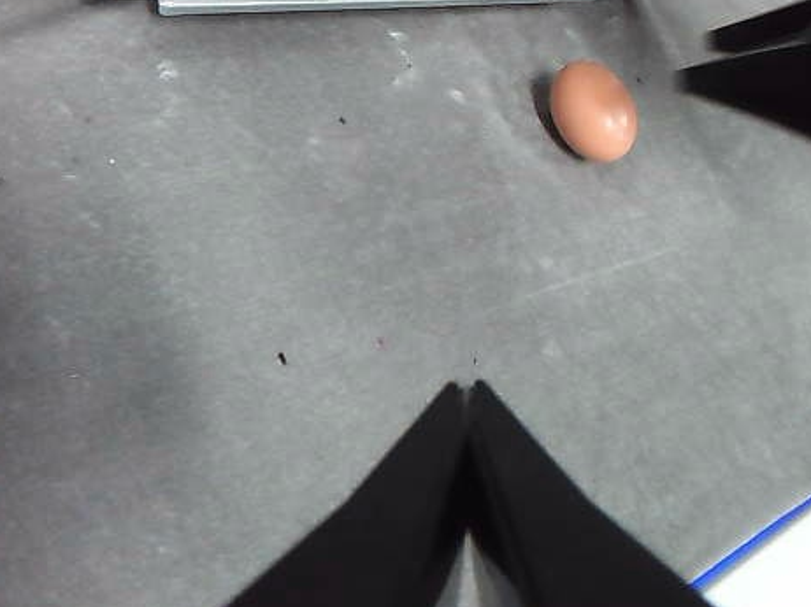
The camera is separated from the egg by 43.9 cm.
Measured across, the egg comes to 4.7 cm.
